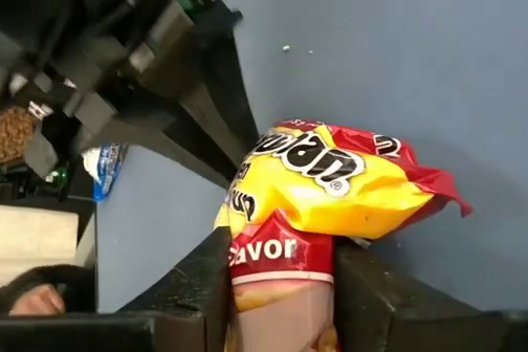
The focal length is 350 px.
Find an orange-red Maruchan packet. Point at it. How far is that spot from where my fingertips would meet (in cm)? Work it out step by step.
Where the fingertips would meet: pixel (282, 249), depth: about 10.9 cm
Orange-red Maruchan packet: pixel (331, 181), depth: about 8.6 cm
Forward = object depth - fingertip depth = 8.6 - 10.9 = -2.3 cm
Right of the fingertips: about 1.0 cm
Down from the fingertips: about -2.1 cm
Total distance = sqrt(forward^2 + right^2 + down^2) = sqrt((-2.3)^2 + 1.0^2 + (-2.1)^2) = 3.3 cm
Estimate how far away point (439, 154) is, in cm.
12.0
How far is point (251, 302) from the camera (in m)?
0.083
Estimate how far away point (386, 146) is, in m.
0.098
